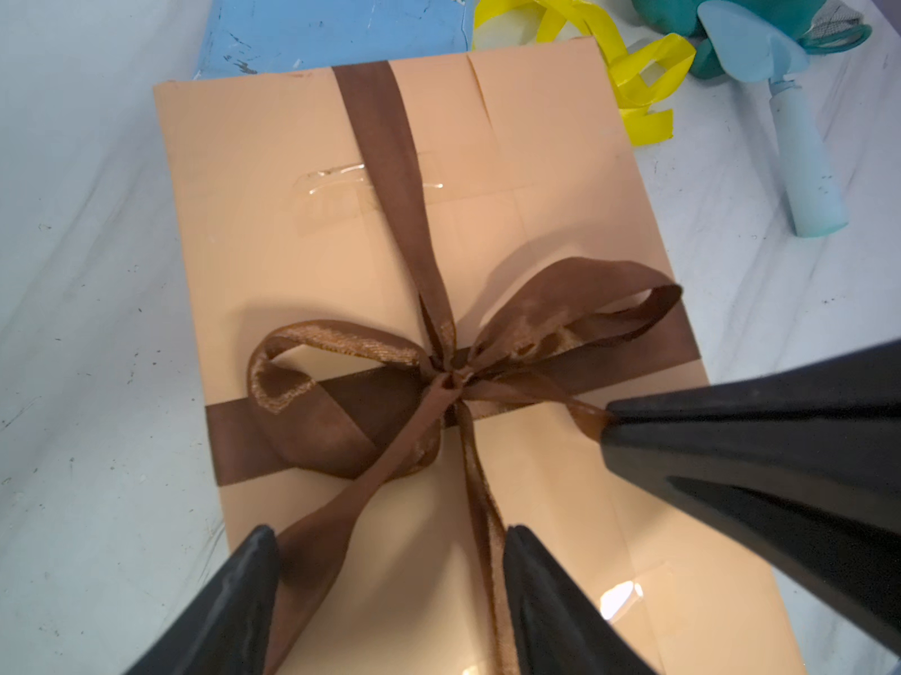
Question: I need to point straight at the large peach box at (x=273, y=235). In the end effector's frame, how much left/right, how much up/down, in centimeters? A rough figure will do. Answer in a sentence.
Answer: Aligning the claw with the large peach box at (x=273, y=235) in the gripper's own frame takes 4 centimeters to the left and 6 centimeters up.

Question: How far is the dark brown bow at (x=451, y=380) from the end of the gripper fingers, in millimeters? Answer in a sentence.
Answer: The gap between the jaw tips and the dark brown bow at (x=451, y=380) is about 43 millimeters.

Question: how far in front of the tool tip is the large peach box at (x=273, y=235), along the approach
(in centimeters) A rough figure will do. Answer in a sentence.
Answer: Only counting the approach direction, the large peach box at (x=273, y=235) is forward of the fingertip plane by 5 centimeters.

